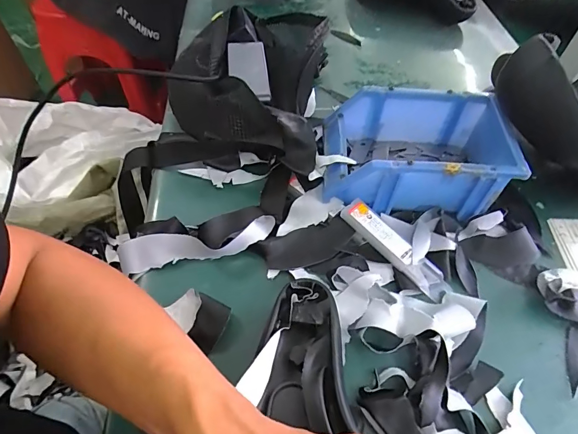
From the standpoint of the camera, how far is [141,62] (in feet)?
4.281

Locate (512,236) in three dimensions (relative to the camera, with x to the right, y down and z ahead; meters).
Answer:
(0.213, 0.019, 0.361)

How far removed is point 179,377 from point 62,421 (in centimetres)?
27.8

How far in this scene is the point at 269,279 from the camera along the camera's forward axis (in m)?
0.354

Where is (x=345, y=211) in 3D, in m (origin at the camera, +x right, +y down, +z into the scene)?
(0.056, -0.005, 0.377)

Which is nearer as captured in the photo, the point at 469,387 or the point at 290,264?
the point at 469,387

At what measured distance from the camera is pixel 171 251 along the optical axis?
13.95 inches

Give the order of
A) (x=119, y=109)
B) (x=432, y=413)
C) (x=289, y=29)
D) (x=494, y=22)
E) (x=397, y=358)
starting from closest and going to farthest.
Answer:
(x=432, y=413) → (x=397, y=358) → (x=289, y=29) → (x=494, y=22) → (x=119, y=109)

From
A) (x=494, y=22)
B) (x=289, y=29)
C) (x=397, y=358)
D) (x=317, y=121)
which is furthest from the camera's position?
(x=494, y=22)

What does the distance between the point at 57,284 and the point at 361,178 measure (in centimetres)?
25.6

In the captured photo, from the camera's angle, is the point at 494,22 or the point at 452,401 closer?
the point at 452,401

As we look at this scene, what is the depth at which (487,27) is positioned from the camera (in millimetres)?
723

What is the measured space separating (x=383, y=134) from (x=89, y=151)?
84.2 centimetres

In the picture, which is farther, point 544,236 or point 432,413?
point 544,236

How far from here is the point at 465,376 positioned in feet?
0.972

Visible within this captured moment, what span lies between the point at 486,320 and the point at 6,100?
1.509m

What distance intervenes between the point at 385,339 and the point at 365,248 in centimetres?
9.2

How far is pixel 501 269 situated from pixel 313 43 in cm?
30.9

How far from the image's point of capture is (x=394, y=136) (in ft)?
1.494

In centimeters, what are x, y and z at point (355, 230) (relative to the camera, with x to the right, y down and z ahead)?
(6.5, 1.4, 37.1)

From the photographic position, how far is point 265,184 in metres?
0.425

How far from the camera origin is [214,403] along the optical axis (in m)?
0.191

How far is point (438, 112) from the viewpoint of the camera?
1.385 feet
